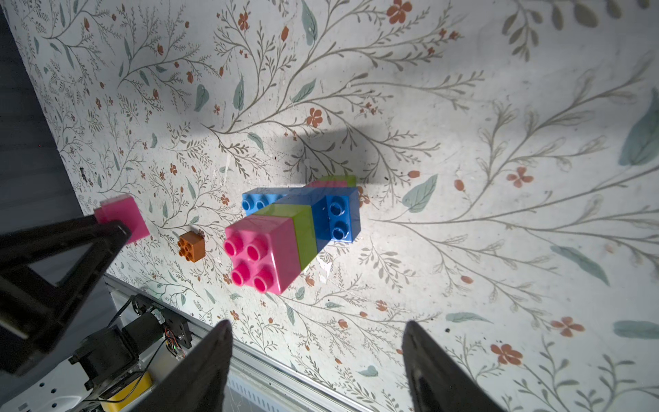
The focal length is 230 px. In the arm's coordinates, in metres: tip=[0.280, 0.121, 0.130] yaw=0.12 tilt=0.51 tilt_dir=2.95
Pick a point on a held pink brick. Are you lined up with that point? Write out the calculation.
Held pink brick: at (122, 216)
Where the gripper would land: (389, 223)
Gap right in the picture: about -0.174 m
Gap up in the picture: about 0.013 m
Picture right, in the arm's axes = (cos(yaw), sin(yaw)) = (cos(0.12), sin(0.12)) = (0.993, 0.120)
Picture up, in the arm's axes = (-sin(yaw), cos(yaw)) = (-0.120, 0.993)
Move = gap right * picture right + gap up * picture up = -0.174 * (0.993, 0.120) + 0.013 * (-0.120, 0.993) = (-0.174, -0.008) m
New position = tip + move = (0.280, 0.121) + (-0.174, -0.008) = (0.106, 0.113) m
Length of the move = sqrt((-0.174)^2 + (-0.008)^2) = 0.174 m
Lined up (within 0.02 m)? 0.174 >= 0.02, so no
